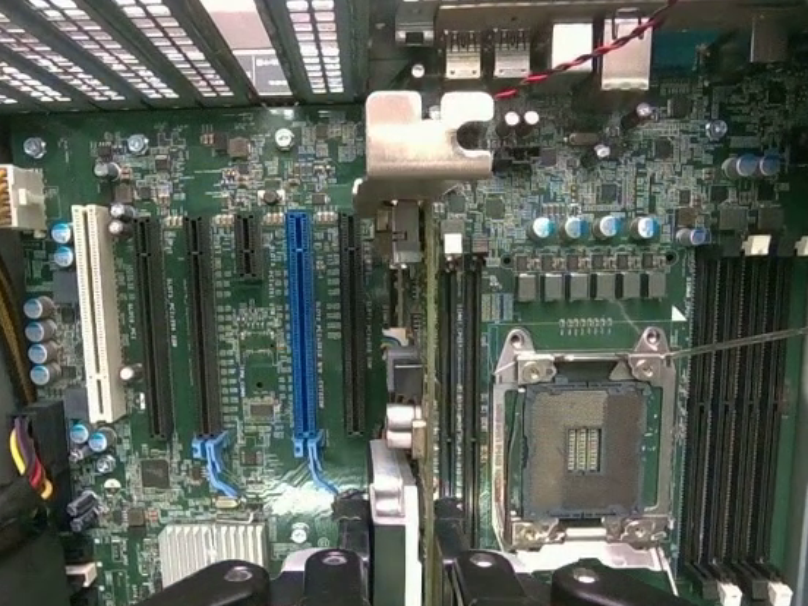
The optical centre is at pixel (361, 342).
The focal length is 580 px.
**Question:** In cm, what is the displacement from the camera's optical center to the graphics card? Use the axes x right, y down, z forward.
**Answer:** (1.1, 2.1, 14.3)

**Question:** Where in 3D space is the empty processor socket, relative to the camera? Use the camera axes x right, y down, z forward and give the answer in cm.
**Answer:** (9.3, 4.1, 24.1)

